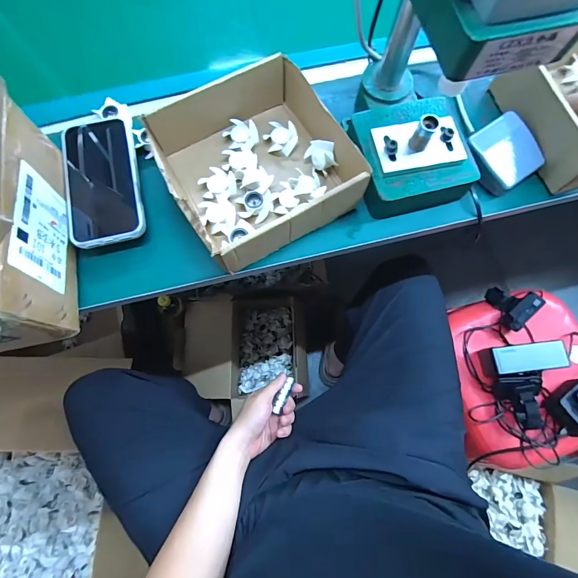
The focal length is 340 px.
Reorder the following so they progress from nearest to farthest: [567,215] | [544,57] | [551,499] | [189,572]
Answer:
[544,57]
[189,572]
[551,499]
[567,215]

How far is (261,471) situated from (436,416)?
273 mm

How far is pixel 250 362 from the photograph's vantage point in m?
1.054

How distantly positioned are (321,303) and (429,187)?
697 mm

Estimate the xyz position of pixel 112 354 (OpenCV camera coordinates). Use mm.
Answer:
(-476, 177, 915)

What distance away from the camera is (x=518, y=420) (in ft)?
1.955

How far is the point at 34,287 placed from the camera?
31.8 cm

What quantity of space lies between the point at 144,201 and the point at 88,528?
2.341 ft

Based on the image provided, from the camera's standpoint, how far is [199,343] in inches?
36.76

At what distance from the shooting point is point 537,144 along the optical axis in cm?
42.8

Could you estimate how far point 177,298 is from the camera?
971 mm

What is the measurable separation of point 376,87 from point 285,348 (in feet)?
2.368

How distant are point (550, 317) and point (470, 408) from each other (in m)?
0.251

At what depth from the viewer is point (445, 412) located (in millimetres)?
507

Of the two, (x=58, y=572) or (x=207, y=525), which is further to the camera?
(x=58, y=572)

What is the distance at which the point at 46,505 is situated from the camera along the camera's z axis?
71.0cm

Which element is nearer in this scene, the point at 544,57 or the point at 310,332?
the point at 544,57

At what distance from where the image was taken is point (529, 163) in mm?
436

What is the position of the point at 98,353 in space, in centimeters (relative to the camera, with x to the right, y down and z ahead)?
(-50.2, 17.0, 89.2)

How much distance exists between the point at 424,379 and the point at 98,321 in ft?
3.363

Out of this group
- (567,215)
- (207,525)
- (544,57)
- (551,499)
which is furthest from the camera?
(567,215)

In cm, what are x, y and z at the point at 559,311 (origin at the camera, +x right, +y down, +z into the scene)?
(53.5, 4.5, 66.9)
